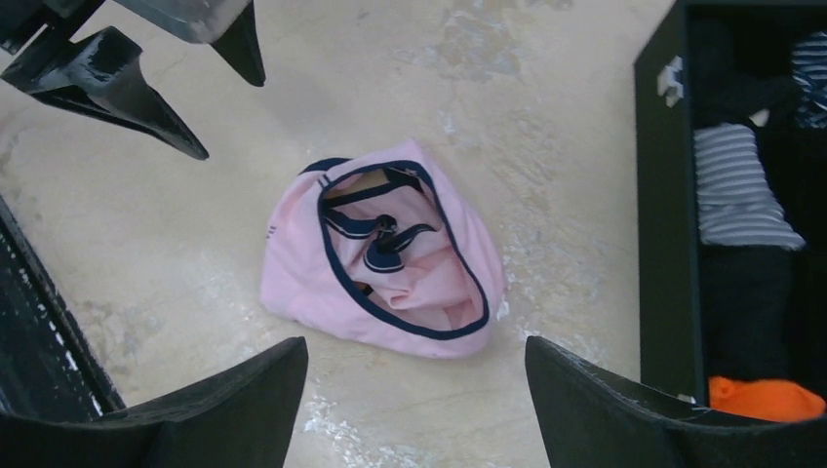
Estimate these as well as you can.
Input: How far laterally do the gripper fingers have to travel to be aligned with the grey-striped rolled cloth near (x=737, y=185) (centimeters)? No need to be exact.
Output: 22cm right
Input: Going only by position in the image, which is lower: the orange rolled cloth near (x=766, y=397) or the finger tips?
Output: The orange rolled cloth near (x=766, y=397)
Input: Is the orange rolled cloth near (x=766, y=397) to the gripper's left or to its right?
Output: Right
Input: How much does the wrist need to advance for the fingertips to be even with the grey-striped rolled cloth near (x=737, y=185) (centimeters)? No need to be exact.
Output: Approx. 15cm
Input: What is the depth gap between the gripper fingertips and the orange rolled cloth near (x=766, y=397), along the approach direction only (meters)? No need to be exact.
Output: Approx. 0.04m
